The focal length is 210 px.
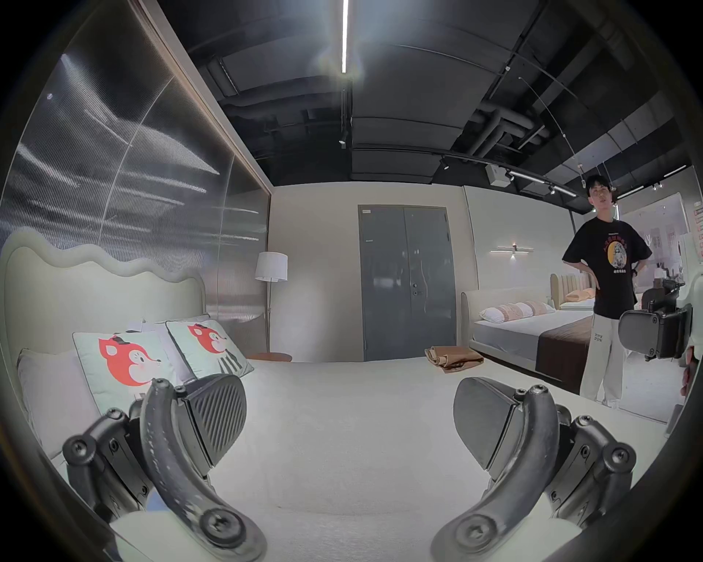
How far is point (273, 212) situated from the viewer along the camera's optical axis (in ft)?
9.931

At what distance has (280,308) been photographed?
2.868 m

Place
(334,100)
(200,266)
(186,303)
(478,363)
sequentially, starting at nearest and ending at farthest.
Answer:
(478,363) < (186,303) < (200,266) < (334,100)

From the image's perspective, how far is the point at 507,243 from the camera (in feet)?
9.918

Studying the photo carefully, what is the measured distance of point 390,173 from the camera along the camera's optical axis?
2920 mm

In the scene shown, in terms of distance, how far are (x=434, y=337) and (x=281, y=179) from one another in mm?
3528

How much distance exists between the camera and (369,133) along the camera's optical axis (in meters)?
2.044

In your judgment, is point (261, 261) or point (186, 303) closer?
point (186, 303)

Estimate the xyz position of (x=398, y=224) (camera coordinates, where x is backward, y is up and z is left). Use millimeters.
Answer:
(-3037, 857, -697)

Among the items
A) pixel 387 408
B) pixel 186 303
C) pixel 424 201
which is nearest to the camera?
pixel 387 408

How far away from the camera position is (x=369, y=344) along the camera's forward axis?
9.450ft

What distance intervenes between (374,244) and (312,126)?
2.237 metres

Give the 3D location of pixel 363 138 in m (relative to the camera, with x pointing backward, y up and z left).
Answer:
(-2.121, 1.709, -0.130)

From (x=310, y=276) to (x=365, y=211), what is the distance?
50.21 inches

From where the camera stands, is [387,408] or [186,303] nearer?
[387,408]

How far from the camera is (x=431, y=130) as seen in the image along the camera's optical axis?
1.902 m

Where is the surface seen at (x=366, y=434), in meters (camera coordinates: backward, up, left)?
(-0.519, -0.468, -0.044)

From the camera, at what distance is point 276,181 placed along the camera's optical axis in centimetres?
308.6

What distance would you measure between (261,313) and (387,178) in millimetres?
2763

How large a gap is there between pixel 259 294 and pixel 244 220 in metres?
0.969

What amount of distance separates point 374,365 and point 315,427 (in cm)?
70.0

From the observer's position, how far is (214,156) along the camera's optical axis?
1.462 m

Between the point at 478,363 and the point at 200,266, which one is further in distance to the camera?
the point at 200,266
